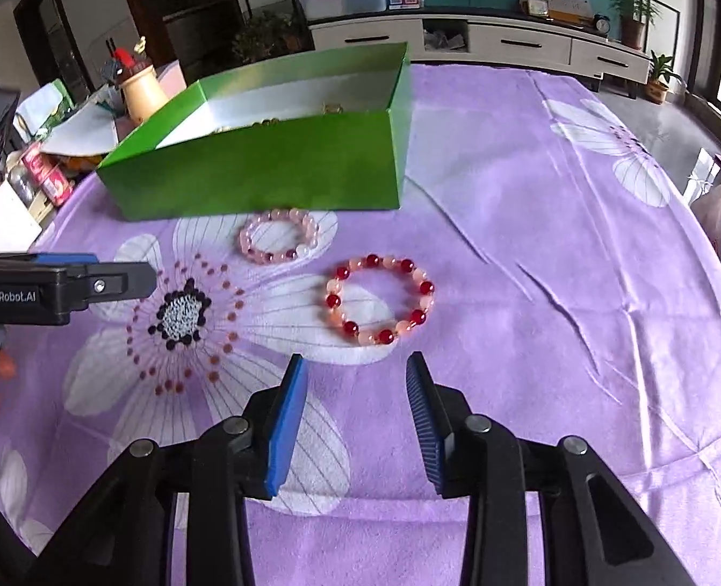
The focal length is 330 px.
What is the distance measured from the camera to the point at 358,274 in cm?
19.1

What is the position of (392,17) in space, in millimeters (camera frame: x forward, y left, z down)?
(1243, -166, -1393)

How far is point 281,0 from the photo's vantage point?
1381 mm

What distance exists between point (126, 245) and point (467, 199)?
0.30 m

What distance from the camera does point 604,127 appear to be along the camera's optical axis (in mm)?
265

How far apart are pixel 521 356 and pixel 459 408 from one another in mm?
79

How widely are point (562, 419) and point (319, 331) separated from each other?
130mm

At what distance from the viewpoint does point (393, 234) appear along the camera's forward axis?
8.12 inches

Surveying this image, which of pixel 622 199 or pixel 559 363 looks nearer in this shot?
pixel 559 363

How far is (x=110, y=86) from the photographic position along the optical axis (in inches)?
14.89

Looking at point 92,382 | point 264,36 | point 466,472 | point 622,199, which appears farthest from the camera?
point 264,36

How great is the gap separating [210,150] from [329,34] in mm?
1725

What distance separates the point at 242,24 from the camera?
1.52 meters

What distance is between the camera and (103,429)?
14.8 cm

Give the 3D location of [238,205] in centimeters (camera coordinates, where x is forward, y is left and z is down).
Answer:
(23.7, 9.4, -6.7)

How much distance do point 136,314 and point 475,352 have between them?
8.80 inches

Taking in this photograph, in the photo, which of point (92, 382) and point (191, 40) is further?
point (191, 40)

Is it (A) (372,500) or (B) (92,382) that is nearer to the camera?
(A) (372,500)

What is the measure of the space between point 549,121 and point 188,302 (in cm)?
37.8

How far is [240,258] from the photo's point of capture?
21.5 centimetres

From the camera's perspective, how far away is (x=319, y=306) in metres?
0.18

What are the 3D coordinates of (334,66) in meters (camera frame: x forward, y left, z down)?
(0.305, 0.028, -0.250)

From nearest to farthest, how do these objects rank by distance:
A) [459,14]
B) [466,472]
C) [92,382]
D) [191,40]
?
1. [466,472]
2. [92,382]
3. [459,14]
4. [191,40]
